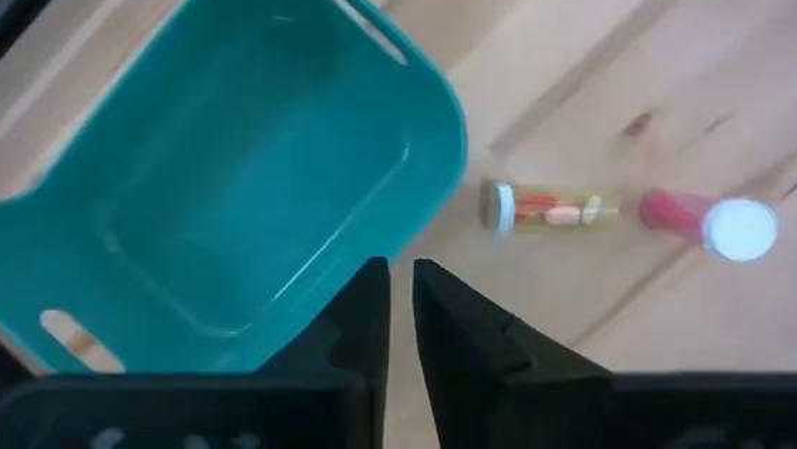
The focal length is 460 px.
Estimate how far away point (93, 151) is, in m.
0.266
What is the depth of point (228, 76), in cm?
27.3
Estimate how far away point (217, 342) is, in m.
0.278
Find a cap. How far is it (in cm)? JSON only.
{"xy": [740, 220], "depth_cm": 20.6}
